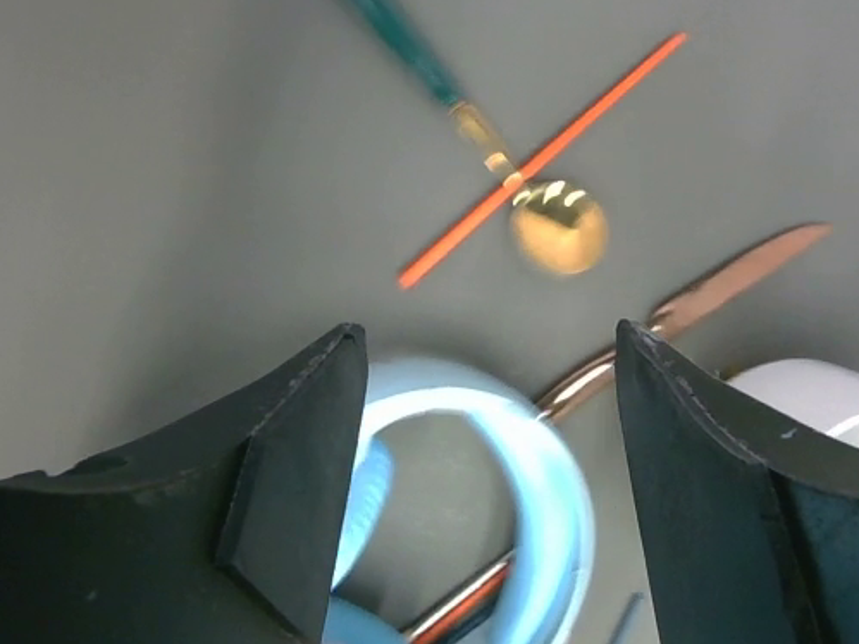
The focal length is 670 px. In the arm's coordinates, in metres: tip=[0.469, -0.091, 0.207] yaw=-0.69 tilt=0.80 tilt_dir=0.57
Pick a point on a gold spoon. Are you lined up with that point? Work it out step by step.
Gold spoon: at (562, 229)
Spot straight below the gripper: (379, 246)
Offset right in the picture ≈ 0.082 m
Offset up in the picture ≈ 0.008 m
Picture right, in the arm's axes = (cos(yaw), sin(yaw)) = (cos(-0.69), sin(-0.69)) = (0.771, -0.637)
Picture up, in the arm's axes = (-sin(yaw), cos(yaw)) = (0.637, 0.771)
Move = offset right × picture right + offset up × picture up = 0.082 × (0.771, -0.637) + 0.008 × (0.637, 0.771) = (0.068, -0.046) m
Goal = tip + move = (0.469, -0.091) + (0.068, -0.046) = (0.537, -0.137) m
Distance to move = √(0.068² + (-0.046)²) = 0.082 m
Lined up (within 0.02 m)? 0.082 ≥ 0.02, so no
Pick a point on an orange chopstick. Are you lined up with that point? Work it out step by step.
Orange chopstick: at (434, 255)
Spot straight below the gripper: (379, 246)
Offset right in the picture ≈ 0.026 m
Offset up in the picture ≈ -0.005 m
Picture right, in the arm's axes = (cos(yaw), sin(yaw)) = (cos(-0.69), sin(-0.69)) = (0.771, -0.637)
Picture up, in the arm's axes = (-sin(yaw), cos(yaw)) = (0.637, 0.771)
Move = offset right × picture right + offset up × picture up = 0.026 × (0.771, -0.637) + (-0.005) × (0.637, 0.771) = (0.017, -0.020) m
Goal = tip + move = (0.469, -0.091) + (0.017, -0.020) = (0.486, -0.111) m
Distance to move = √(0.017² + (-0.020)²) = 0.026 m
Lined up (within 0.02 m)? 0.026 ≥ 0.02, so no
